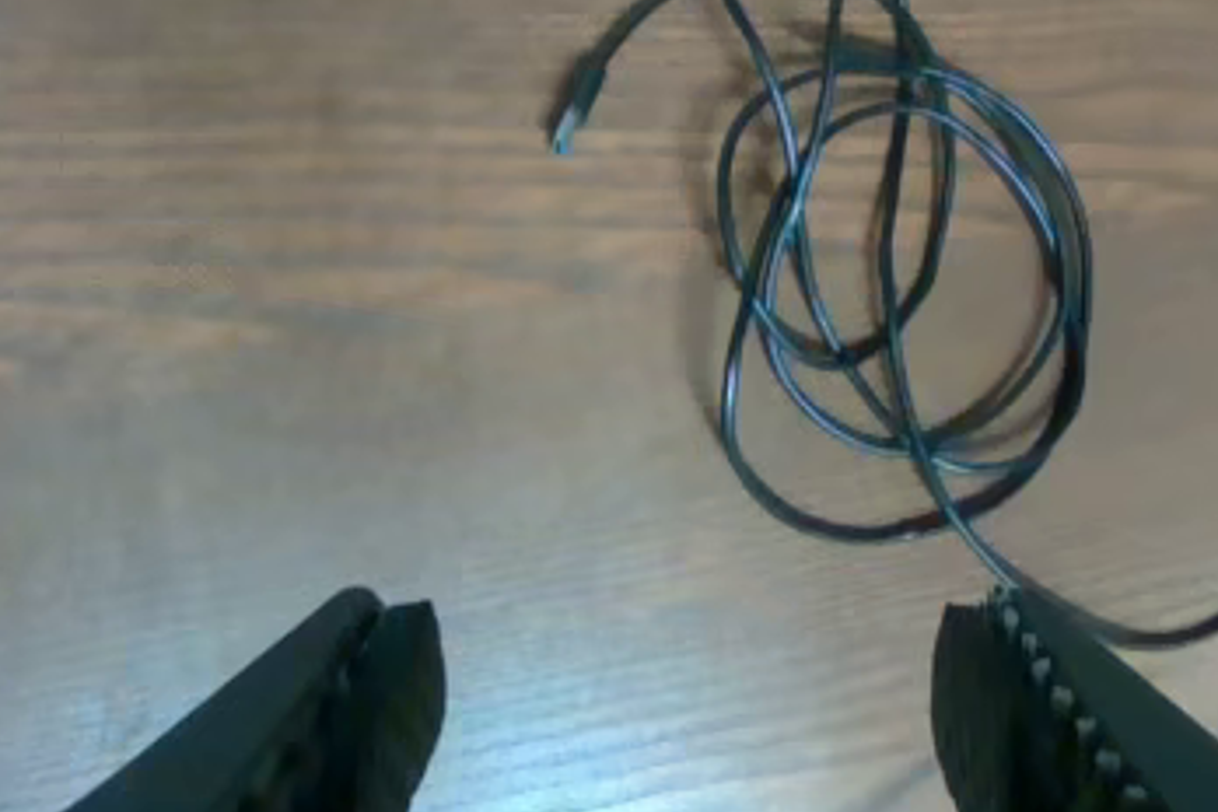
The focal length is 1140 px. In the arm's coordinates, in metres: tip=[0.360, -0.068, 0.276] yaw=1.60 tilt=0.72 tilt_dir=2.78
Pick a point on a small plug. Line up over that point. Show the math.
Small plug: pixel (589, 75)
Where the gripper would land: (395, 527)
Offset right in the image: about 0.056 m
Offset up in the image: about 0.155 m
Image right, in the arm's axes = (cos(yaw), sin(yaw)) = (cos(1.60), sin(1.60)) = (-0.029, 1.000)
Image up, in the arm's axes = (-sin(yaw), cos(yaw)) = (-1.000, -0.029)
Move = offset right * image right + offset up * image up = 0.056 * (-0.029, 1.000) + 0.155 * (-1.000, -0.029) = (-0.157, 0.052) m
New position = tip + move = (0.360, -0.068) + (-0.157, 0.052) = (0.203, -0.016) m
Distance to move = sqrt((-0.157)^2 + 0.052^2) = 0.165 m
Lined up before moving (within 0.02 m)? 0.165 >= 0.02, so no
